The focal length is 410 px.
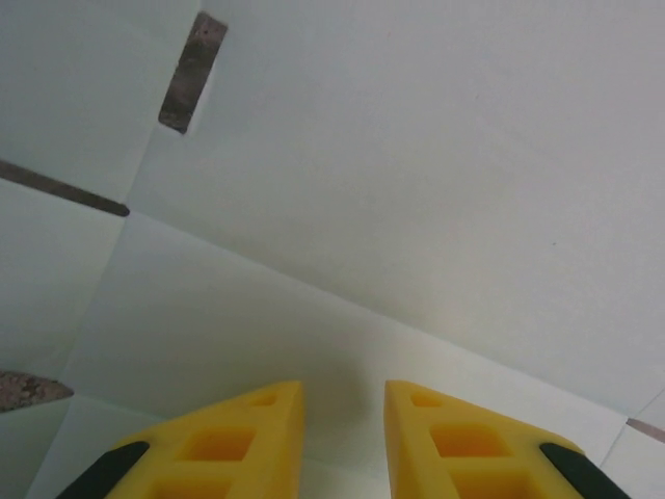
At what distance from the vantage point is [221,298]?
0.291 feet

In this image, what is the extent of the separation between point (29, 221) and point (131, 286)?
2.2cm

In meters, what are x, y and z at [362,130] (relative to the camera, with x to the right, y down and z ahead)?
(0.005, -0.026, 0.088)

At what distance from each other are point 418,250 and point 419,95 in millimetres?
35

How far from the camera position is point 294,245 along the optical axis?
0.288 ft

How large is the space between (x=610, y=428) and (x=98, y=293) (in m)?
0.149

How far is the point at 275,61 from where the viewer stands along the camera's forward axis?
8.2cm

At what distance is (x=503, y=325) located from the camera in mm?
106

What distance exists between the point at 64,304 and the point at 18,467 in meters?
0.032

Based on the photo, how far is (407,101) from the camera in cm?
9.0

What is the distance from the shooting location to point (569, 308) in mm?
110

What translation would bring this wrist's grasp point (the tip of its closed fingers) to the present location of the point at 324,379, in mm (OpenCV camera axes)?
(-4, -4, 5)

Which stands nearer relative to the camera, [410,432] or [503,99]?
[410,432]

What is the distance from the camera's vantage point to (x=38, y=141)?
0.244 feet

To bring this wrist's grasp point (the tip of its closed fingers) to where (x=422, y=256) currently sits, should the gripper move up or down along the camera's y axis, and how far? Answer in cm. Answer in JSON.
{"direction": "up", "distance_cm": 3.4}

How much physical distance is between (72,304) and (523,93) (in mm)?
110

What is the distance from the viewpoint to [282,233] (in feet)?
0.284

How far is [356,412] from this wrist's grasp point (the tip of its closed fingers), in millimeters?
10

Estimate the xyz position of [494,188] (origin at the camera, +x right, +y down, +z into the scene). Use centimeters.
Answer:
(3.8, -1.5, 9.8)

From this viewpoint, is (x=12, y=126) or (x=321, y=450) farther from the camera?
(x=321, y=450)

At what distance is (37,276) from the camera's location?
8.0cm

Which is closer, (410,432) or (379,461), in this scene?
(410,432)

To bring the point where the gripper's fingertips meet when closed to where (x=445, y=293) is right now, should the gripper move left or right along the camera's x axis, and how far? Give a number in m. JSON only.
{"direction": "right", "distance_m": 0.025}

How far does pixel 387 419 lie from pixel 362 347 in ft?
0.059

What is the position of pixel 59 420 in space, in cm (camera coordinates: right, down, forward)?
(-5.5, 3.4, 8.0)
